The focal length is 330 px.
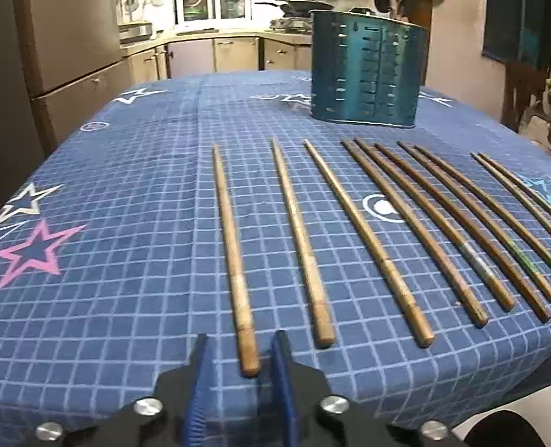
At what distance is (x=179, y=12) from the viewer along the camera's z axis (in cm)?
281.3

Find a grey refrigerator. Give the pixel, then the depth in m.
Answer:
(64, 15), 0.586 m

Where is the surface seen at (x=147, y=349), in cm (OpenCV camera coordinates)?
(-5.4, 5.2, 12.4)

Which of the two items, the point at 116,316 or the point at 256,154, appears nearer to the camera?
the point at 116,316

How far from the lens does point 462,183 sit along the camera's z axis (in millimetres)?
271

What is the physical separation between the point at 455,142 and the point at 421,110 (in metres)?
0.164

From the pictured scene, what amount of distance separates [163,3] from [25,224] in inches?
135.40

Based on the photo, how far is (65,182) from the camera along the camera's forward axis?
0.263 m

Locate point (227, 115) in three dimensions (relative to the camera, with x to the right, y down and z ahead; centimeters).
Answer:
(-5.9, -14.0, 40.4)

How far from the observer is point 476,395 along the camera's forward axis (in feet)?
0.424

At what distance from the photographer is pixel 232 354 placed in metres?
0.125

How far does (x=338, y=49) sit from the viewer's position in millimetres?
344

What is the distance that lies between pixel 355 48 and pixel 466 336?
332 mm

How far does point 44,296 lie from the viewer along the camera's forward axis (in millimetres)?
145

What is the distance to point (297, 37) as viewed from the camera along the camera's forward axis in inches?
57.65

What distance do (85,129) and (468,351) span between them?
48.7 centimetres

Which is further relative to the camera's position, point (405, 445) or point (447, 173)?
point (447, 173)

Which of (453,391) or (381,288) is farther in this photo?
(381,288)

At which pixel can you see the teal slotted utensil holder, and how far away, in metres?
(365, 68), 0.356 metres
